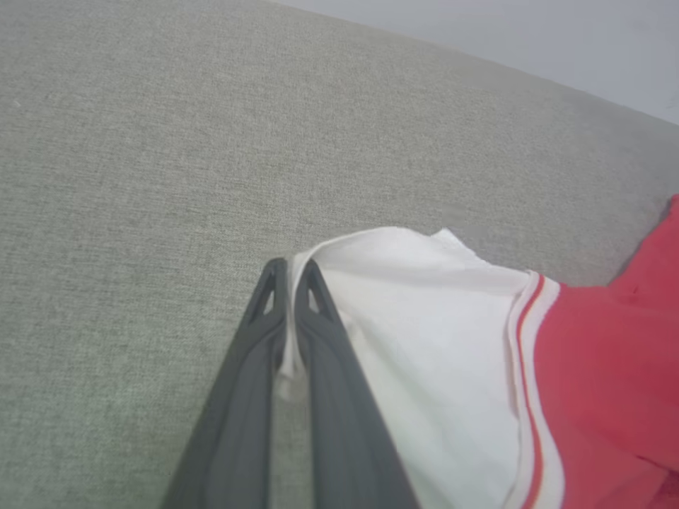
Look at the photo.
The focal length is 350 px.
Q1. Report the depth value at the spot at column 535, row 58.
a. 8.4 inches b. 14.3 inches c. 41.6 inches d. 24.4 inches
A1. d.

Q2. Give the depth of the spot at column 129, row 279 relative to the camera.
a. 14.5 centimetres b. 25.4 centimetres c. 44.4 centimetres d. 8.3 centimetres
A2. a.

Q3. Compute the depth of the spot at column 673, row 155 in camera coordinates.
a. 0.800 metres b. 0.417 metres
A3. b.

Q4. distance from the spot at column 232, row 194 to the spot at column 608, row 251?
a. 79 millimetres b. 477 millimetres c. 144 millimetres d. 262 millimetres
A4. d.

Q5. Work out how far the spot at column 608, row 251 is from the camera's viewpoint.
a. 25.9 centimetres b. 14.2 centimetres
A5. a.

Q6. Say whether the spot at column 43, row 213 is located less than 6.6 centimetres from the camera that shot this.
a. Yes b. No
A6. b.

